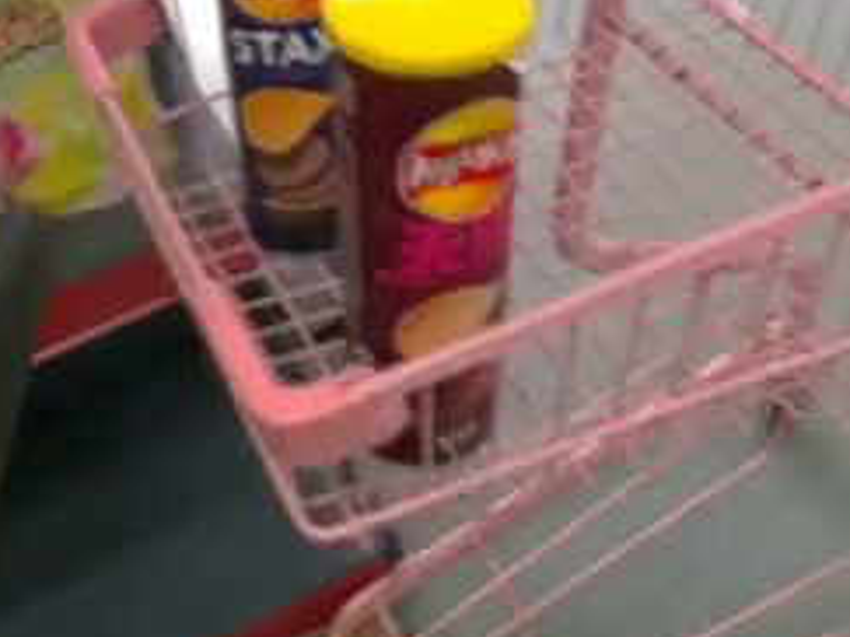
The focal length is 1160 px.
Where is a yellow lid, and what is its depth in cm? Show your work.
Location: (428, 15)
Edges: (323, 14), (533, 14)
Apparent size = 533 − 323 = 210 px
Real size ≈ 6.6 cm
Depth = focal length × real size ÷ apparent size = 1160 × 6.6 ÷ 210 = 36.5 cm
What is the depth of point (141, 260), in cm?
76.6
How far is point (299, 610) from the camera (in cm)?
102.0
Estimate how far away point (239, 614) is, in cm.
101.3
